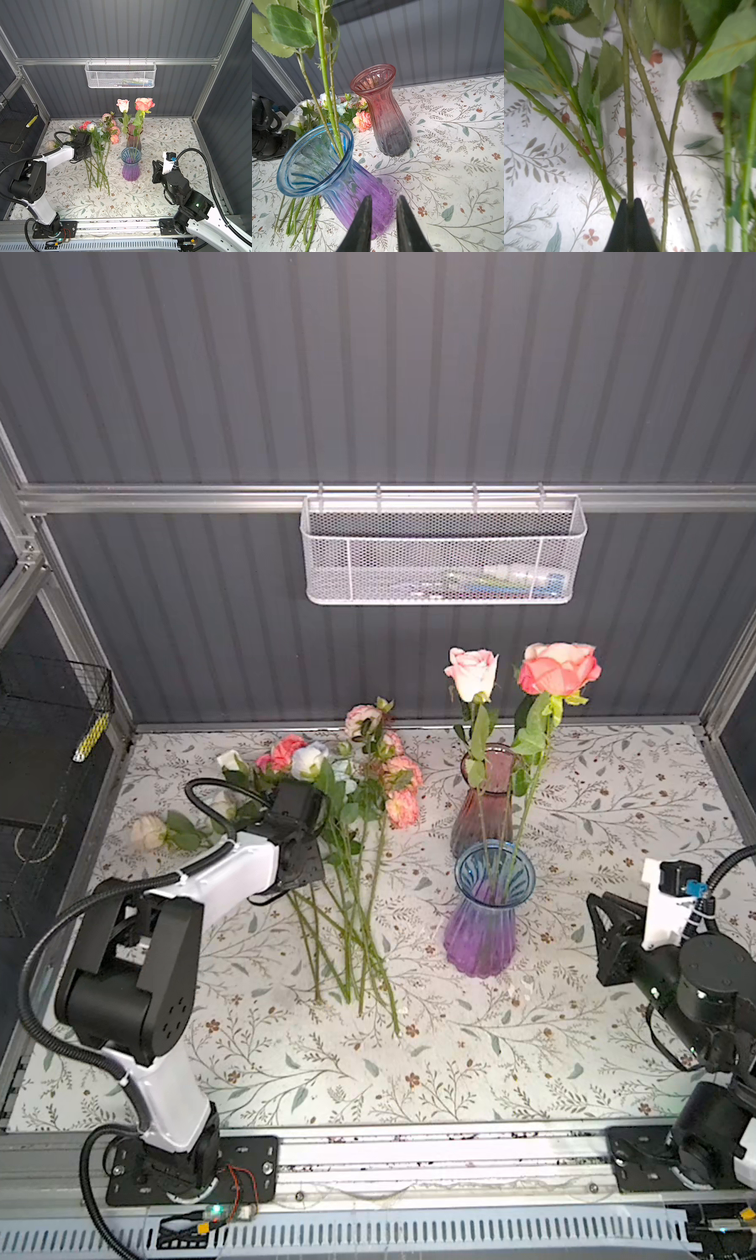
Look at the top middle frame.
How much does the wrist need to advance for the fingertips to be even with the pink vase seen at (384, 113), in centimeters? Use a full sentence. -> For the fingertips to be even with the pink vase seen at (384, 113), the arm must advance 22.9cm.
